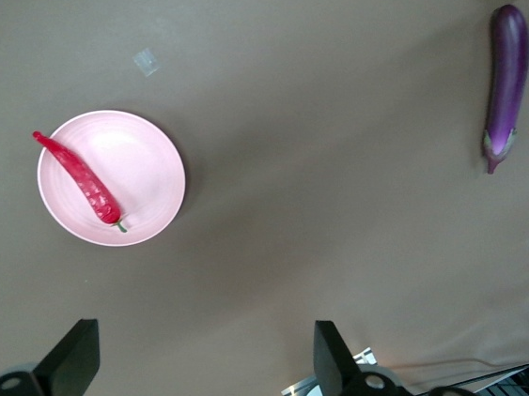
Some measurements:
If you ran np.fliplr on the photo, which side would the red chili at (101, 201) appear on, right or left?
Right
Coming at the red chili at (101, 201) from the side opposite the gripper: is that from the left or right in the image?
Left
